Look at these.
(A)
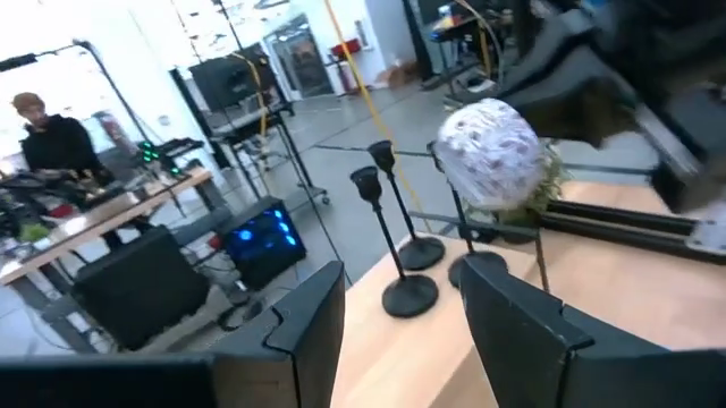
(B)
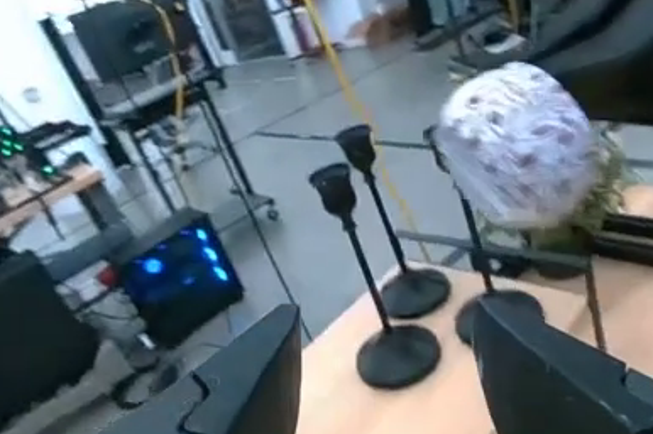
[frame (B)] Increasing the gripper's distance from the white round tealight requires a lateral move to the left.
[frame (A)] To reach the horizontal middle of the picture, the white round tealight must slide left.
